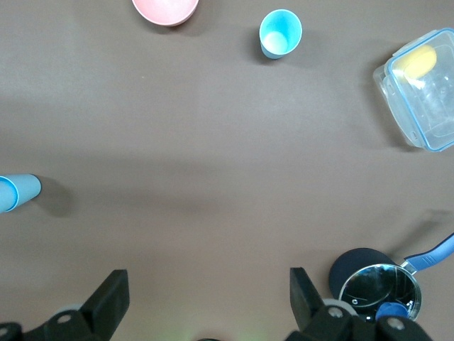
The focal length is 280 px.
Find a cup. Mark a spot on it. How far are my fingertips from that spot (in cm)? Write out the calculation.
Where the fingertips would meet: at (210, 271), depth ≈ 16.4 cm
Cup: at (281, 28), depth ≈ 54.2 cm
Ahead = object depth − fingertip depth = 54.2 − 16.4 = 37.8 cm
Right of the fingertips ≈ 11.5 cm
Down from the fingertips ≈ -34.3 cm
Total distance = √(ahead² + right² + down²) = √(37.8² + 11.5² + (-34.3)²) = 52.3 cm
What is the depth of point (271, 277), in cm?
65.7
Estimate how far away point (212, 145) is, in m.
0.610
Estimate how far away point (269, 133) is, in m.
0.601
